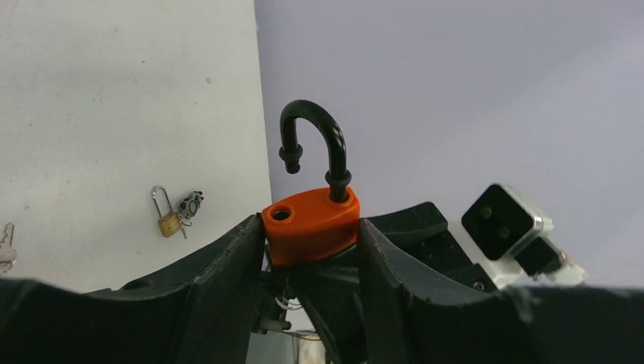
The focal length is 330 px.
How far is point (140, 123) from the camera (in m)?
0.426
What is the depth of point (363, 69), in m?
0.691
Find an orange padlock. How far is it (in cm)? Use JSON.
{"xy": [311, 219], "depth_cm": 13.2}
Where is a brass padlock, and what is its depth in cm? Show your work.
Location: (171, 225)
Edges: (155, 186), (174, 234)
Span in pixels = sqrt((174 - 155)^2 + (234 - 186)^2) = 52 px
Actual span ≈ 7.4 cm
Distance from the camera = focal length * actual span / span in pixels = 330 * 7.4 / 52 = 47.0 cm
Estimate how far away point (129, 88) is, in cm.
40.8
